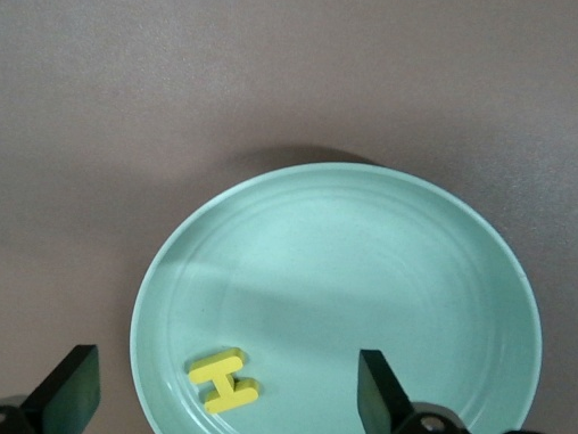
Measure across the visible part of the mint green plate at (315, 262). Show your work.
Real size ≈ 19.2 cm
Edges: (131, 353), (526, 280)
Apparent size = √((526 − 131)² + (353 − 280)²) = 402 px
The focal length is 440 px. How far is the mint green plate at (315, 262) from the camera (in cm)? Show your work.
Distance = focal length × real size / apparent size = 440 × 19.2 / 402 = 21.0 cm
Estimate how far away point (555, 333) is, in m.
0.233
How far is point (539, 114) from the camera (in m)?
0.210
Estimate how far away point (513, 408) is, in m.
0.217
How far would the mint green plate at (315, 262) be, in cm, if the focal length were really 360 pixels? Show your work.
Distance = focal length × real size / apparent size = 360 × 19.2 / 402 = 17.2 cm
